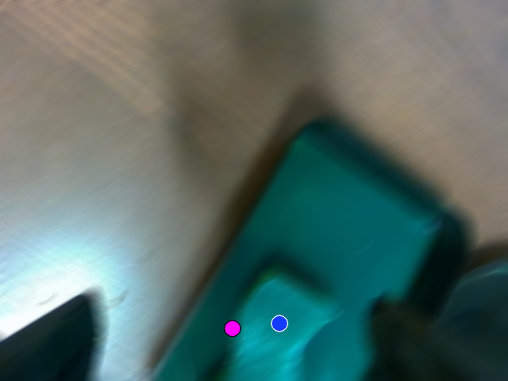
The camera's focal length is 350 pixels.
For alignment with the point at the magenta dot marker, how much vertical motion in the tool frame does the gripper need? 15.3 centimetres down
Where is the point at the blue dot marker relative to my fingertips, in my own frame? 3.6 centimetres to the right, then 13.7 centimetres down, then 12.4 centimetres forward
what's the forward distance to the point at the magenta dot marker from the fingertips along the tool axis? 13.3 centimetres
